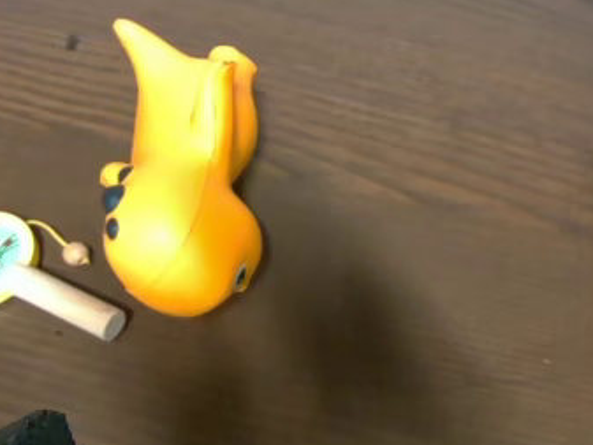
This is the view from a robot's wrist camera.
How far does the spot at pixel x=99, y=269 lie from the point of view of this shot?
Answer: approximately 28.5 centimeters
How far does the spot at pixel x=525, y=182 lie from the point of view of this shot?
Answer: approximately 34.0 centimeters
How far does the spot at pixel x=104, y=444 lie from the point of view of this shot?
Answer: approximately 24.2 centimeters
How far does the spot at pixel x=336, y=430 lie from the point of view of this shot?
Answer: approximately 25.2 centimeters
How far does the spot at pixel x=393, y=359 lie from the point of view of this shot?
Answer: approximately 27.2 centimeters
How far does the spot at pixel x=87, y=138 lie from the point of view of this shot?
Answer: approximately 33.0 centimeters
